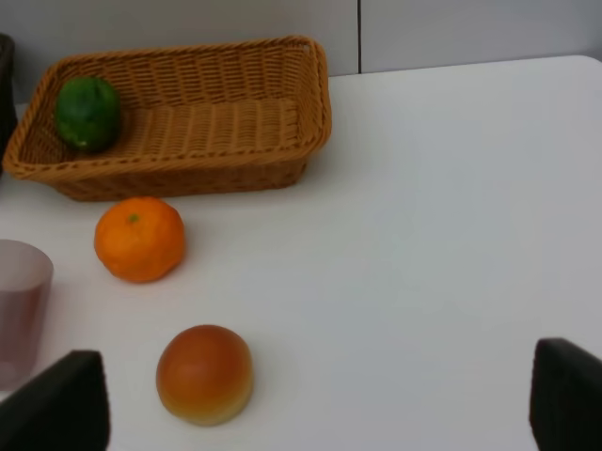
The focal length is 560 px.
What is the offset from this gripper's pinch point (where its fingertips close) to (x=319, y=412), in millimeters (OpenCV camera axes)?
(8, 95, 271)

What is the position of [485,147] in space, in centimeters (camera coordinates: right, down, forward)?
(18.2, -8.1, 55.9)

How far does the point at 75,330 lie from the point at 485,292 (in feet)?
1.070

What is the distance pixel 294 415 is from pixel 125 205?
22.2 cm

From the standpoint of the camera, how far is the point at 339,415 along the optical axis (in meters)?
0.388

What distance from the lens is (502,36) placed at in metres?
0.632

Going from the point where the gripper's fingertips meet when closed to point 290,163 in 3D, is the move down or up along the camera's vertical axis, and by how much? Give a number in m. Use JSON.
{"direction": "up", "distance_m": 0.089}

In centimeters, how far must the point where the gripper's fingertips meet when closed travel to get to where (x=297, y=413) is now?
28.9

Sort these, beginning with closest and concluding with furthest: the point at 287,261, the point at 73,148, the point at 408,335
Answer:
the point at 408,335
the point at 287,261
the point at 73,148

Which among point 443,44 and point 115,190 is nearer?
point 115,190

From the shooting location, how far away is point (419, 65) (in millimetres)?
658

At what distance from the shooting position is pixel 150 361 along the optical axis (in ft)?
1.417

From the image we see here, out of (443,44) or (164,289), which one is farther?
(443,44)

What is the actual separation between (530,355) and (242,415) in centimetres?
20.7

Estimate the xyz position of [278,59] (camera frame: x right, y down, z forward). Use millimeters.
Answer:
(-23, -183, 613)

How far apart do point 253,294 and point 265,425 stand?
111mm

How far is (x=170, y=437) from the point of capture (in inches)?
15.35

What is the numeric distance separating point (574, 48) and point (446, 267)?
0.354 m

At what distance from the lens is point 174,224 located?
472 mm

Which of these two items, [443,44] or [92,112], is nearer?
[92,112]

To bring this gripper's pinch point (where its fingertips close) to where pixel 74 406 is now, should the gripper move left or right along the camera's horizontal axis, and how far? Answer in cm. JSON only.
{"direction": "left", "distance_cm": 4.6}

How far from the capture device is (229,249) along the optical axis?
0.501 metres

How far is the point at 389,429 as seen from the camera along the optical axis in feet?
1.239

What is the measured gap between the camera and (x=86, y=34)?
2.016ft

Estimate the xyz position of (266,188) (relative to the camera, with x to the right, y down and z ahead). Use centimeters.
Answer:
(-3.3, -4.0, 54.5)

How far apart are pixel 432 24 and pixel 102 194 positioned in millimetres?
389

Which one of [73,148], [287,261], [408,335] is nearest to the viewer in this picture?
[408,335]
